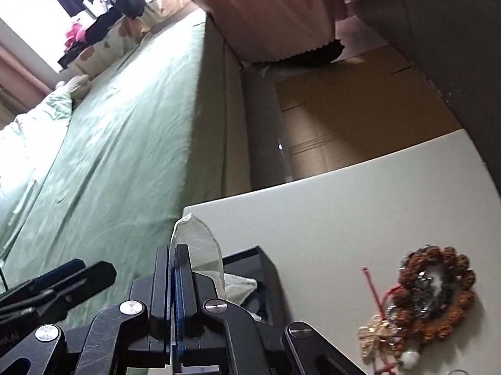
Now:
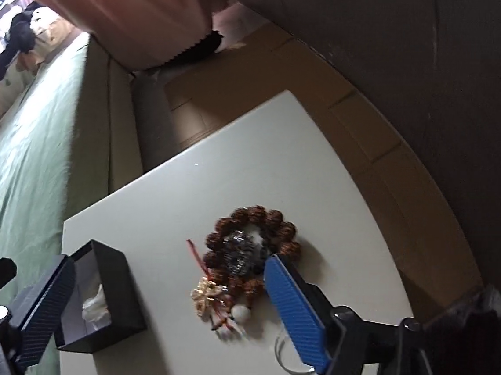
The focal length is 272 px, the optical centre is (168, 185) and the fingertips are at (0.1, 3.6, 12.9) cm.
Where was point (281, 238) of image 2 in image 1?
[463, 286]
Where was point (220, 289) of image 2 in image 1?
[395, 331]
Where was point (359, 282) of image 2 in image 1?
out of view
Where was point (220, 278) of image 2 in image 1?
[408, 320]
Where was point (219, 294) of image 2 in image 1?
[391, 336]
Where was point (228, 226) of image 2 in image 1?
[423, 264]
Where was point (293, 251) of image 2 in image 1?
[470, 302]
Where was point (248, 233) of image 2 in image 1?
[430, 274]
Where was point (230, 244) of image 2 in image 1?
[417, 283]
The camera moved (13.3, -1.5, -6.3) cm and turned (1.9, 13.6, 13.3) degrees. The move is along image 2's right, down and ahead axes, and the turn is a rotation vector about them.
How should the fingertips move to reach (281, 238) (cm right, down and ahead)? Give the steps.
In image 1: (463, 286)
Lens distortion: too large to triangulate
Depth by eye ≈ 22.7 cm
Right of the camera ≈ 10.2 cm
Down from the camera ≈ 4.8 cm
From the fingertips = (right, down, depth) − fingertips = (10.2, 4.8, 22.7) − (0.1, 3.6, 12.9) = (10.1, 1.2, 9.8) cm
Between the fingers? no
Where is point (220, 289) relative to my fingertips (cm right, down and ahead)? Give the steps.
In image 1: (395, 331)
Lens distortion: too large to triangulate
Depth by eye ≈ 25.3 cm
Right of the camera ≈ 5.2 cm
Down from the camera ≈ 10.4 cm
From the fingertips = (right, down, depth) − fingertips = (5.2, 10.4, 25.3) − (0.1, 3.6, 12.9) = (5.1, 6.8, 12.4) cm
Between the fingers? no
